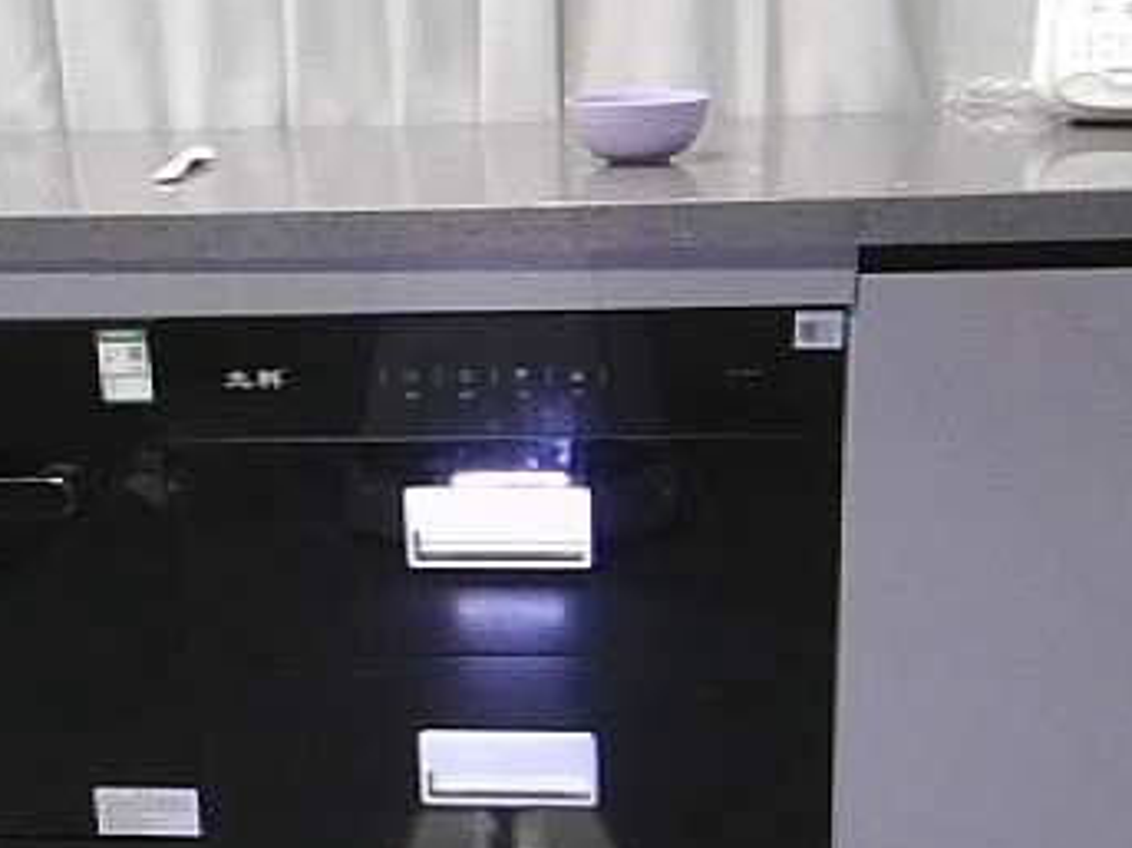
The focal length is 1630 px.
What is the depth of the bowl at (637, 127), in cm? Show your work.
Physical span ≈ 11.2 cm
Endpoints: (575, 127), (701, 127)
Apparent span = 701 − 575 = 126 px
Depth = focal length × physical span ÷ apparent span = 1630 × 11.2 ÷ 126 = 144.9 cm
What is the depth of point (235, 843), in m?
1.545
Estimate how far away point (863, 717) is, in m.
1.426
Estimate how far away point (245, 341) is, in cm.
136.5
